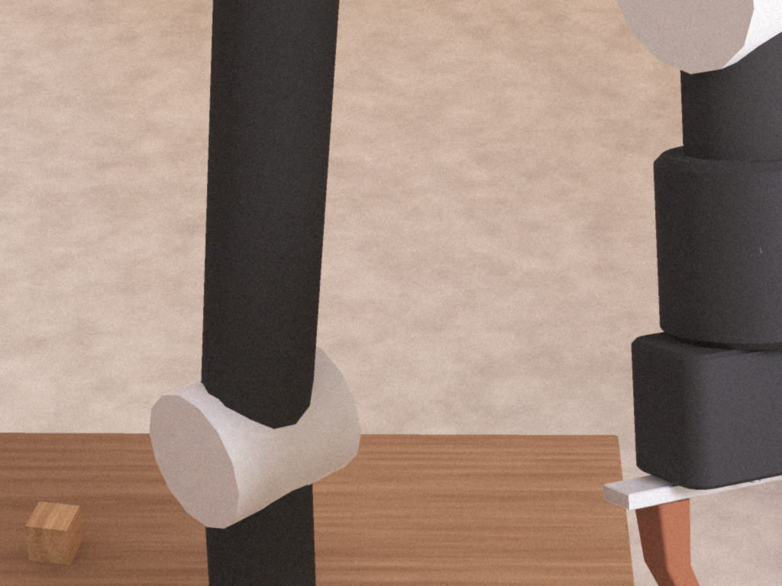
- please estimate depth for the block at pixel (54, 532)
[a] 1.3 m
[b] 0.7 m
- a
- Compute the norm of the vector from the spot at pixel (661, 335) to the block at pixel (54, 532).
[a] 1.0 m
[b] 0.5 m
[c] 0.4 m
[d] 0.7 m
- b
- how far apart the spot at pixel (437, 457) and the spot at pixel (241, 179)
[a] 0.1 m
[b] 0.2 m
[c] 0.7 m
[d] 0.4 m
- d
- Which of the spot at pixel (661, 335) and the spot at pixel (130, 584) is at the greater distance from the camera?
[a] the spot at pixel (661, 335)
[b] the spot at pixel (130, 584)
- b
